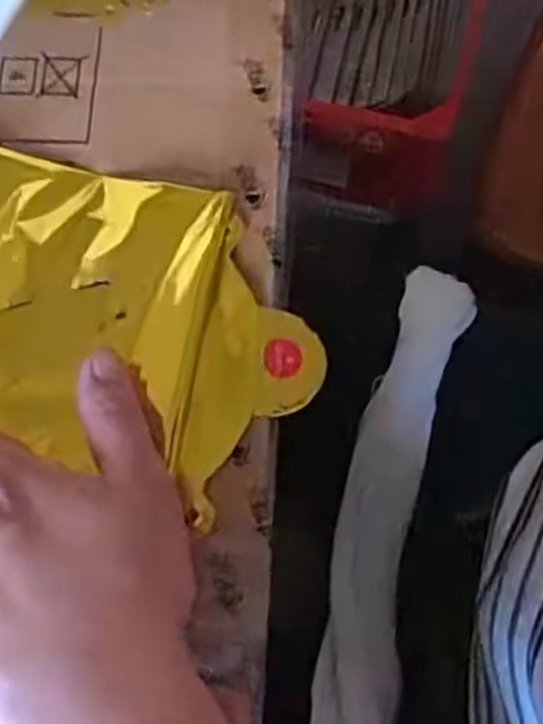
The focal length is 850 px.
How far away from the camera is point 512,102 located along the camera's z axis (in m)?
0.689

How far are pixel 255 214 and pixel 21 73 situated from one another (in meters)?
0.122

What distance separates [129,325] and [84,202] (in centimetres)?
5.5

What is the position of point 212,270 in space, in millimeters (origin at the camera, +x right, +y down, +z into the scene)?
(-23, -37, 330)

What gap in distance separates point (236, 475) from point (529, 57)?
506 mm

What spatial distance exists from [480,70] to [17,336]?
0.502 meters

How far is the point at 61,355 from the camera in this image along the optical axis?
0.323 metres

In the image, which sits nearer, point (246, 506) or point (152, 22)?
point (246, 506)

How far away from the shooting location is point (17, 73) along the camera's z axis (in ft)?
1.186

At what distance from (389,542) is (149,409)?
276 millimetres

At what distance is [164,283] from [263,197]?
0.054 m

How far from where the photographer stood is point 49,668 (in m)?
0.250

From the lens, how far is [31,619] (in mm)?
260

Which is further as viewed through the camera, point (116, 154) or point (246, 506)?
point (116, 154)

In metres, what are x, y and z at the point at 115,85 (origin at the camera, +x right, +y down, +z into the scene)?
(-0.067, -0.119, 0.357)

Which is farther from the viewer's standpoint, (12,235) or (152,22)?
(152,22)

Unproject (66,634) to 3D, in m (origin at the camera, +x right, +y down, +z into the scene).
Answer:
(-0.059, 0.077, 0.255)

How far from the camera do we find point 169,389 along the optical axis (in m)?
0.321

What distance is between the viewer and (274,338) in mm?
325

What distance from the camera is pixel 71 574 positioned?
0.266 meters

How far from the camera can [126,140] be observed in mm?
349
